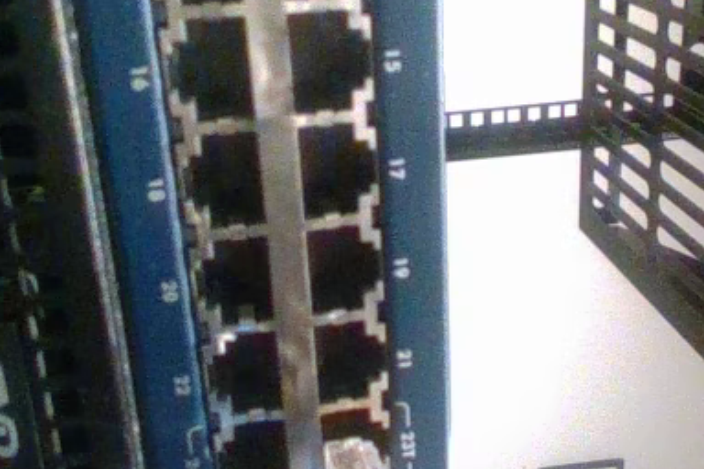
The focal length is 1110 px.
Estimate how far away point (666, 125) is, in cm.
48.6
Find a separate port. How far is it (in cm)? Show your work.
Pixel: (338, 169)
Edges: (334, 127), (342, 213)
Apparent size = √((342 - 334)² + (213 - 127)²) = 86 px
Actual size ≈ 1.2 cm
Distance = focal length · actual size / apparent size = 1110 · 1.2 / 86 = 15.5 cm
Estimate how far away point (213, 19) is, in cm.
13.8
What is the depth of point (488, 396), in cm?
453.6
